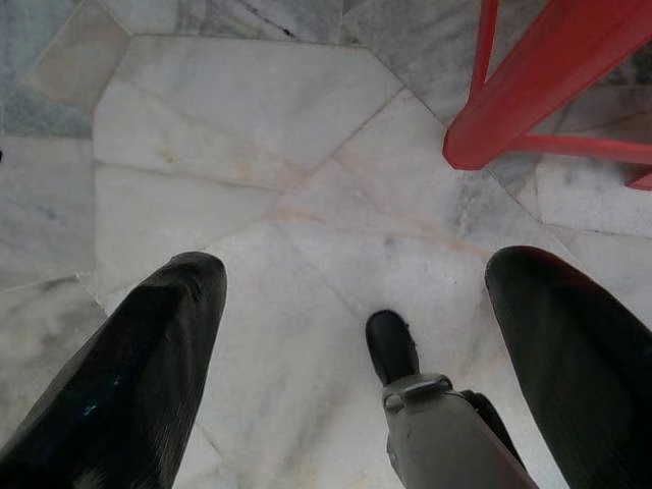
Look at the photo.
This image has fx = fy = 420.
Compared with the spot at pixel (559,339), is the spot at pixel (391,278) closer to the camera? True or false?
False
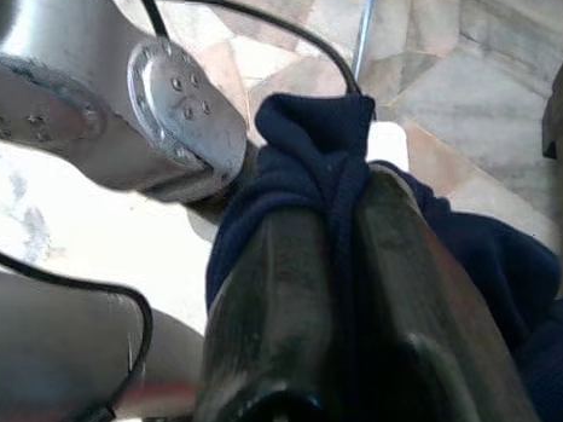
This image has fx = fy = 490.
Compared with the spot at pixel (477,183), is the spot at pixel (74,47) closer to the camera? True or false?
True
